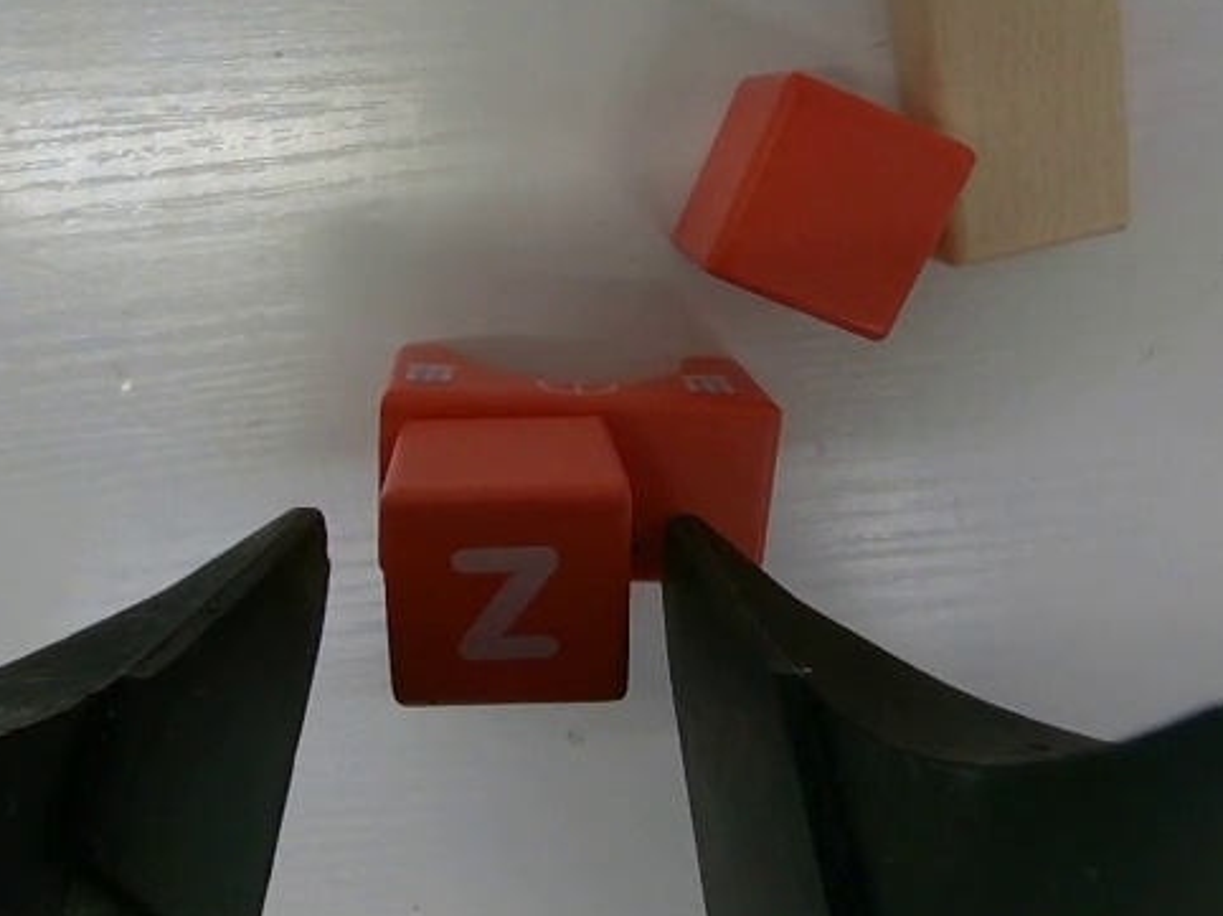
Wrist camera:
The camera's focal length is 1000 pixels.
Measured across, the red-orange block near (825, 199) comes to 36 mm.
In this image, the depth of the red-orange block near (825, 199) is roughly 138 mm.
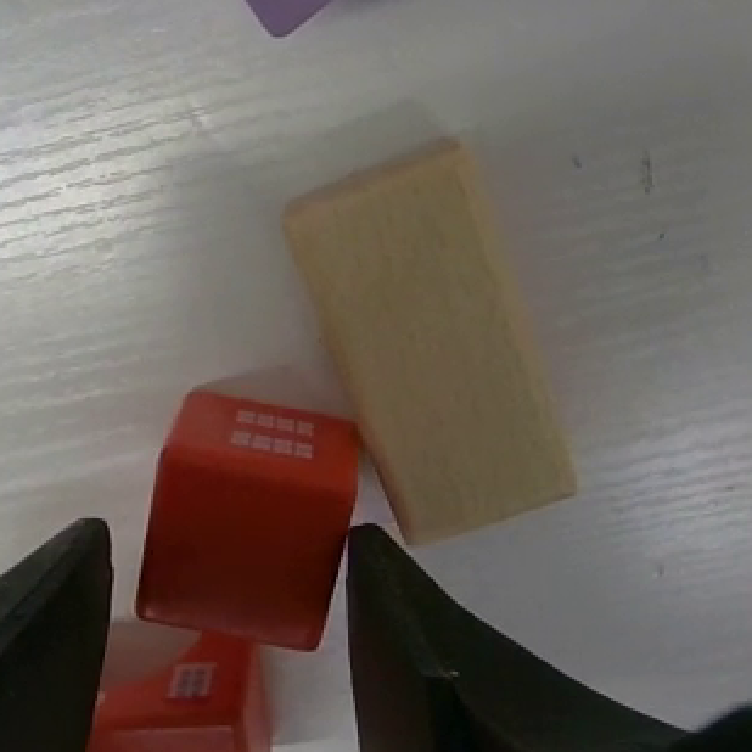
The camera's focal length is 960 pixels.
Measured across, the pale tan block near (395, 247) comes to 28 mm.
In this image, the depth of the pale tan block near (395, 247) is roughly 141 mm.
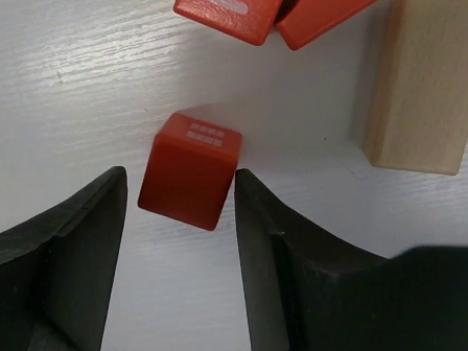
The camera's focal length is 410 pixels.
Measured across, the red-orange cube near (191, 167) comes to 29 mm.
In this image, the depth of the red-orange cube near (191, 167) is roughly 138 mm.
